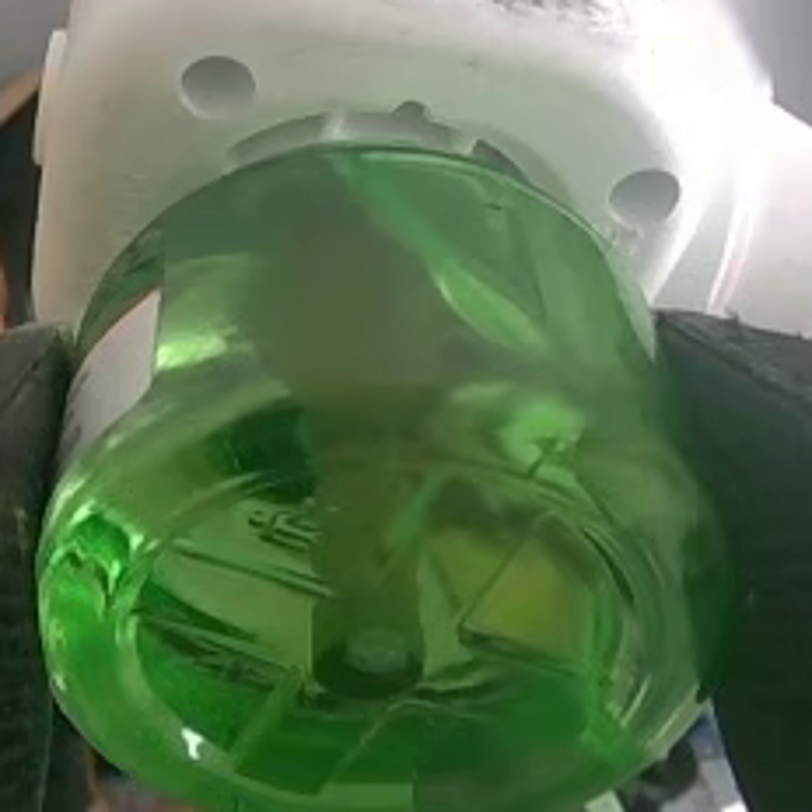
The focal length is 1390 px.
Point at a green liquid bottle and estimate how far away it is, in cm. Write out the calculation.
Pixel: (383, 554)
Endpoints: (57, 495), (701, 495)
Span in the image = 701 − 57 = 644 px
Real span ≈ 3.7 cm
Depth = focal length × real span / span in the image = 1390 × 3.7 / 644 = 8.0 cm
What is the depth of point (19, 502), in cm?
8.0
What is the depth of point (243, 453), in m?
0.08
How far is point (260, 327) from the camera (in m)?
0.08
